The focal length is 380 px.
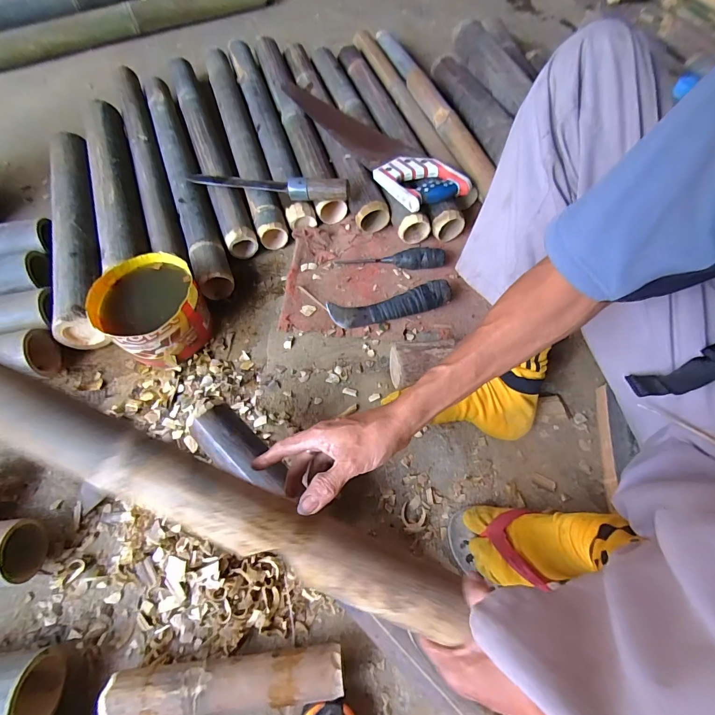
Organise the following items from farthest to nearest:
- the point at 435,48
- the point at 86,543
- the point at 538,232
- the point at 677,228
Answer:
the point at 435,48 → the point at 86,543 → the point at 538,232 → the point at 677,228

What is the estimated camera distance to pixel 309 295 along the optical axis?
0.651 meters

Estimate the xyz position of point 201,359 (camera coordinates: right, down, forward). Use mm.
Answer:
(-251, 3, 604)

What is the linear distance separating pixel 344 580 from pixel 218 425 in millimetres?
236

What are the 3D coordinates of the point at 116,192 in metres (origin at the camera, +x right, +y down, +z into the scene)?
(-0.429, -0.294, 0.668)

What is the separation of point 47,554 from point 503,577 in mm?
570

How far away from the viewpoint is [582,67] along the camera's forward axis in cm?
35.3

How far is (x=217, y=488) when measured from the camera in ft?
1.061

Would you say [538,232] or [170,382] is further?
[170,382]

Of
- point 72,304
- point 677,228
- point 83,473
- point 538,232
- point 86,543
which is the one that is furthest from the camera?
point 72,304

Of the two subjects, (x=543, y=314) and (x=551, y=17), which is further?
(x=551, y=17)

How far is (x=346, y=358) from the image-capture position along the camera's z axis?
0.616m

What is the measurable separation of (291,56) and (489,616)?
1143mm

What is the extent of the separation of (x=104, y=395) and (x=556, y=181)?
67.3 cm

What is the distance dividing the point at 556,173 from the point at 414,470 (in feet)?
1.322

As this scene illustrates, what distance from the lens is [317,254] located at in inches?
27.18

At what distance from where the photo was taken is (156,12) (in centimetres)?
106.4

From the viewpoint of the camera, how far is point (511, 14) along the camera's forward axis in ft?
3.334

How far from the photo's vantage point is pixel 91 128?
76.0 centimetres

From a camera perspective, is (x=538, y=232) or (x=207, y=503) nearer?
(x=207, y=503)

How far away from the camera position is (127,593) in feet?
1.514

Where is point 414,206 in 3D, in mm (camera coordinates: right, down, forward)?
(98, -259, 644)

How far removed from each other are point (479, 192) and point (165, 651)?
2.697 ft
